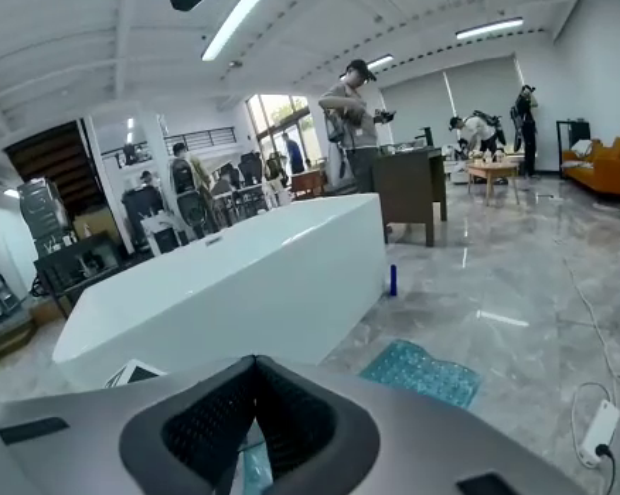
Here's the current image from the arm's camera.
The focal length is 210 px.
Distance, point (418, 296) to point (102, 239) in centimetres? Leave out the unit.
317
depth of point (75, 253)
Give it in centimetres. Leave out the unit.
157
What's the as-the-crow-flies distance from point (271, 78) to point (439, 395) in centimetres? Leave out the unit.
511
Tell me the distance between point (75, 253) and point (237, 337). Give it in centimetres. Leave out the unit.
271
